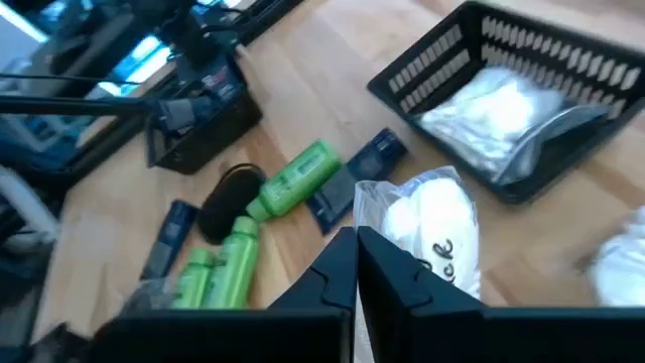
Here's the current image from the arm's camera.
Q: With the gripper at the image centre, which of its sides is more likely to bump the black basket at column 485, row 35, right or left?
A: right
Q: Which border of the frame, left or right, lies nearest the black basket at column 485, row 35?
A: right
